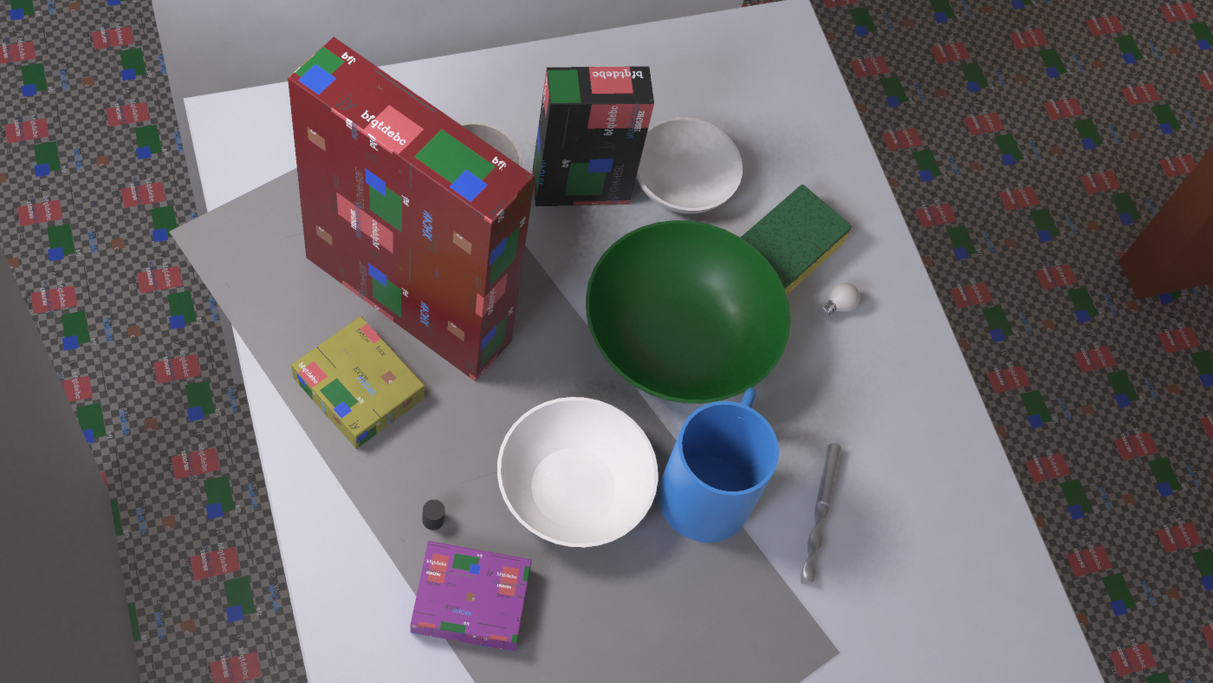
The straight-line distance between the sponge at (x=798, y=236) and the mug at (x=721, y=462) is 23 cm.
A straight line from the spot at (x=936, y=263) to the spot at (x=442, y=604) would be 149 cm long.
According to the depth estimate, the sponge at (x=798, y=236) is 142 cm from the camera.
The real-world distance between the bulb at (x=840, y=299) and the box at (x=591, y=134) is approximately 27 cm.
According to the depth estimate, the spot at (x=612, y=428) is 131 cm from the camera.
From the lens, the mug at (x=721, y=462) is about 133 cm away.
